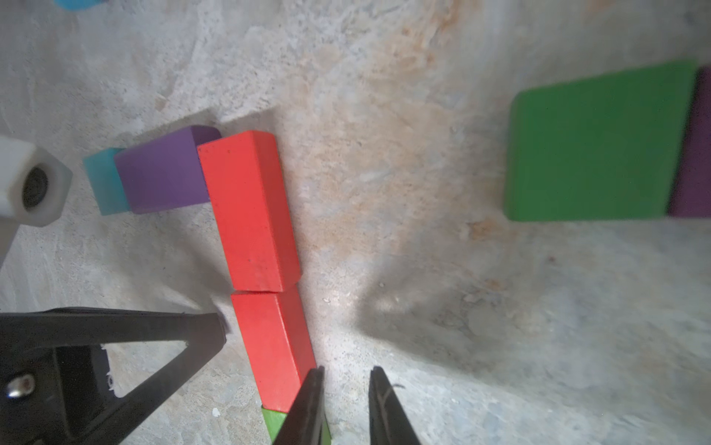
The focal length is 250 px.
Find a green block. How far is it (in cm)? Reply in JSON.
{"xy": [598, 130], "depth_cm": 5.6}
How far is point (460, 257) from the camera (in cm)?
9.0
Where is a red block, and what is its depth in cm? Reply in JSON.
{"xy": [240, 158], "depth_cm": 9.7}
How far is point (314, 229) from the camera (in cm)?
11.2
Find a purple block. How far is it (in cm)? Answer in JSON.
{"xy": [159, 167], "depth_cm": 11.5}
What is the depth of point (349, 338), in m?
0.118
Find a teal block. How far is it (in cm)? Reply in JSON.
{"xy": [100, 165], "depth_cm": 13.3}
